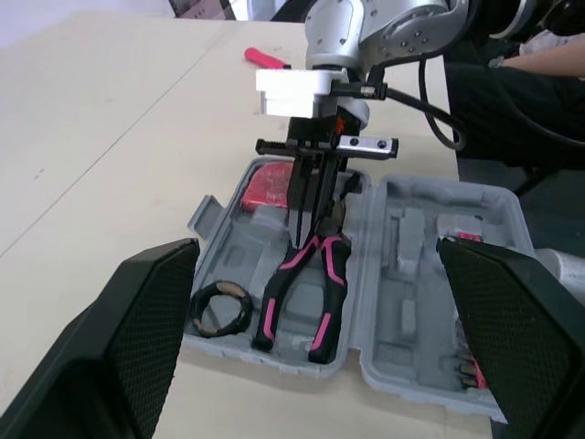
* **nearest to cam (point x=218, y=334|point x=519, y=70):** Point x=218, y=334
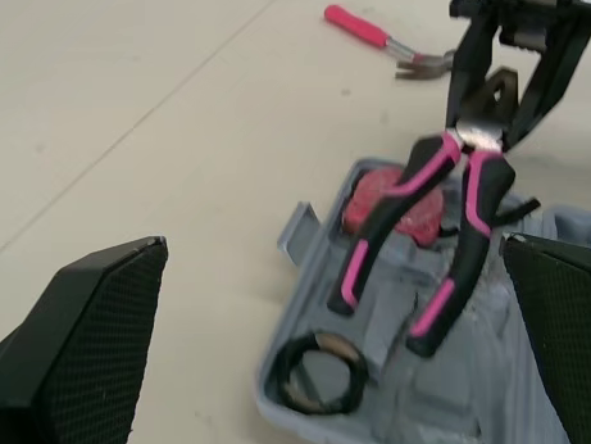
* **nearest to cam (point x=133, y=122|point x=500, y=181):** Point x=500, y=181
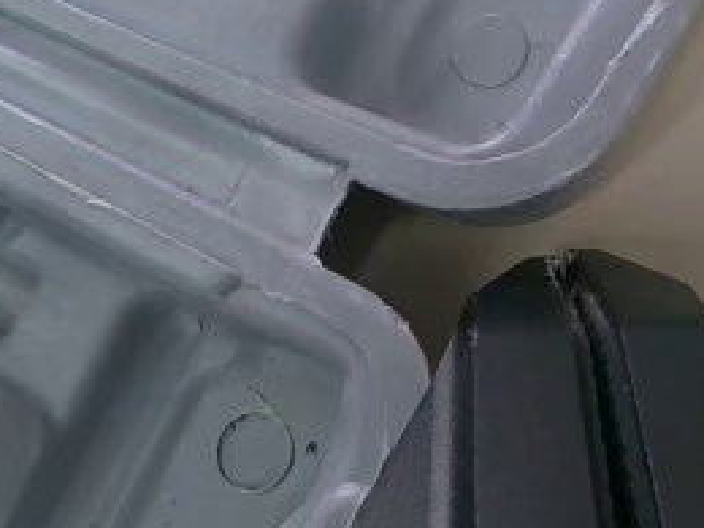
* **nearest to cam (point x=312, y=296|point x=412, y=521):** Point x=412, y=521
